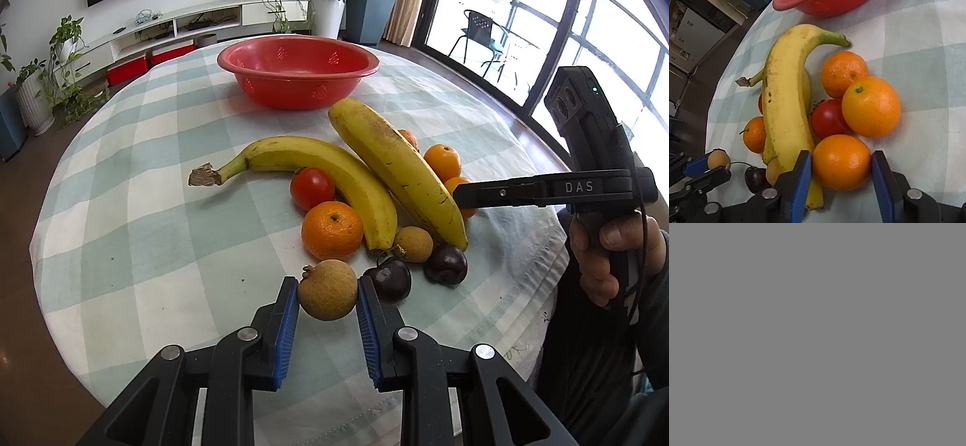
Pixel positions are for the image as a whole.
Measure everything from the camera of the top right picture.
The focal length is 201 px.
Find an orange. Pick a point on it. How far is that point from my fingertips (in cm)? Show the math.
Where the fingertips would meet: at (842, 160), depth: about 12.9 cm
Orange: at (841, 161), depth: about 10.9 cm
Forward = object depth - fingertip depth = 10.9 - 12.9 = -2.0 cm
Right of the fingertips: about -0.1 cm
Down from the fingertips: about -0.5 cm
Distance = sqrt(forward^2 + right^2 + down^2) = sqrt((-2.0)^2 + (-0.1)^2 + (-0.5)^2) = 2.1 cm
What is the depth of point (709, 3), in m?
2.254
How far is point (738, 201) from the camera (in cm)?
19.1
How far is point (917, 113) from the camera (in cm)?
12.6
